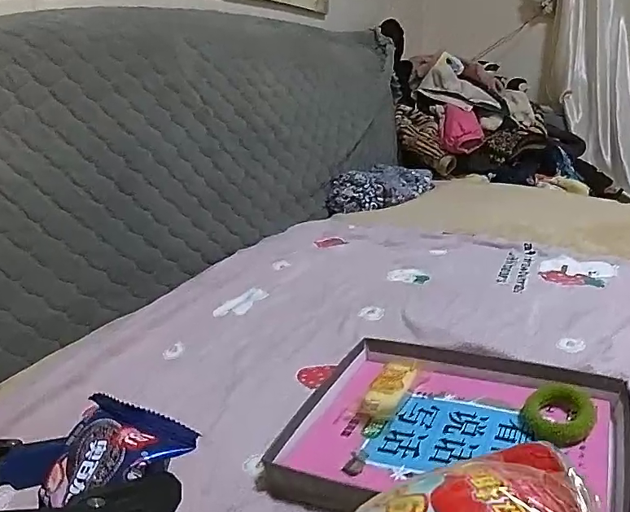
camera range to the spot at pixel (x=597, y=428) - 16.0 inches
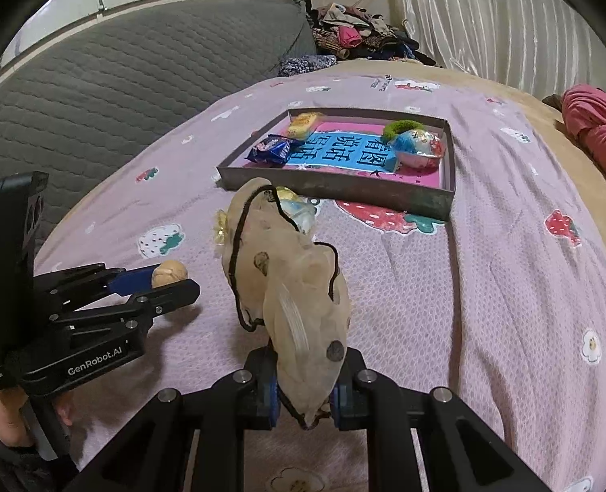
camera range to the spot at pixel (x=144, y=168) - 18.0 inches
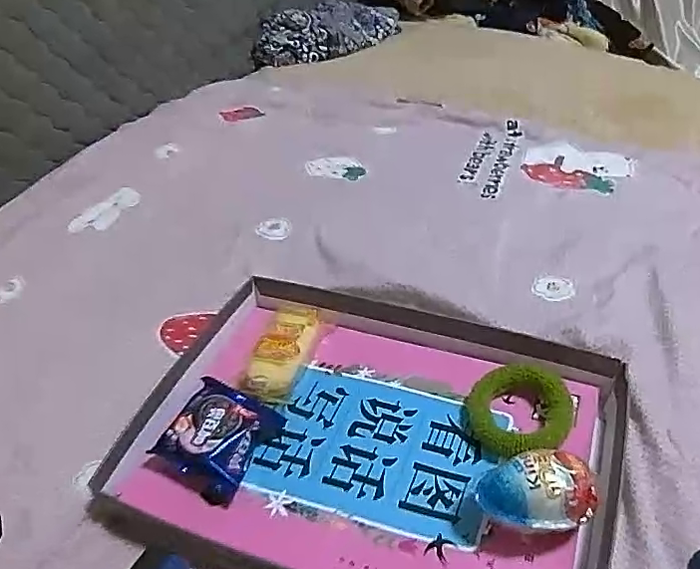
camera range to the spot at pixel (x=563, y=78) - 45.2 inches
